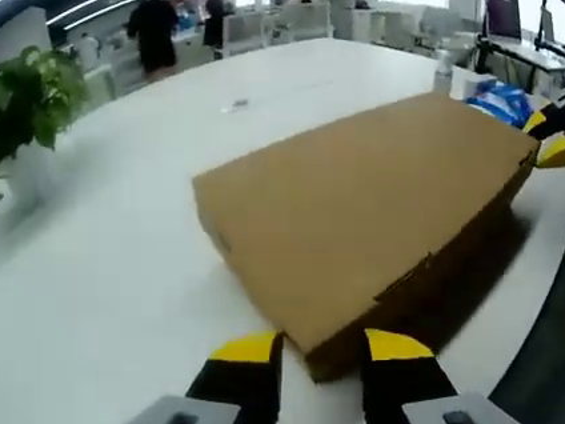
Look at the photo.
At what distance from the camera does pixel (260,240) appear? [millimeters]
about 146 mm

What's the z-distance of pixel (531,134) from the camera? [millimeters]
about 202 mm

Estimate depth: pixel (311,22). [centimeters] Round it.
about 269 cm

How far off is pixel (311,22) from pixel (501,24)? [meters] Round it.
about 2.62 m

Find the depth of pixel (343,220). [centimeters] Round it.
about 15 cm

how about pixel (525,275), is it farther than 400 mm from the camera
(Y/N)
N

